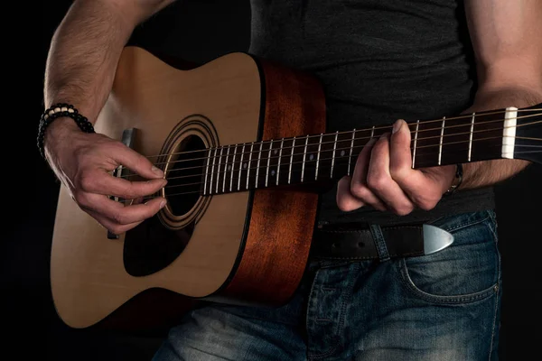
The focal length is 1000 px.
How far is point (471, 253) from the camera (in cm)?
145.9
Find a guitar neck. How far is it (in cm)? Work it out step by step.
Location: (347, 151)
Endpoints: (203, 172), (515, 129)
Size in the image = √((515 - 203)² + (172 - 129)²) = 315 px
True size ≈ 43.3 cm
Depth = focal length · true size / size in the image = 1000 · 43.3 / 315 = 137.5 cm
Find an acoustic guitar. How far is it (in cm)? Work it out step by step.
Location: (231, 183)
Endpoints: (54, 248), (538, 107)
Size in the image = √((538 - 54)² + (248 - 107)²) = 504 px
True size ≈ 78.6 cm
Depth = focal length · true size / size in the image = 1000 · 78.6 / 504 = 156.0 cm
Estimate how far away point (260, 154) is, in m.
1.483
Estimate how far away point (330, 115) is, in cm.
159.8
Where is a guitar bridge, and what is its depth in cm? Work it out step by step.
Location: (119, 169)
Endpoints: (109, 238), (130, 128)
Size in the image = √((130 - 109)² + (238 - 128)²) = 112 px
True size ≈ 20.2 cm
Depth = focal length · true size / size in the image = 1000 · 20.2 / 112 = 180.4 cm
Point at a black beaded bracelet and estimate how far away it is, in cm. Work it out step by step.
Location: (59, 114)
Endpoints: (38, 129), (80, 115)
Size in the image = √((80 - 38)² + (129 - 115)²) = 44 px
True size ≈ 7.9 cm
Depth = focal length · true size / size in the image = 1000 · 7.9 / 44 = 179.5 cm
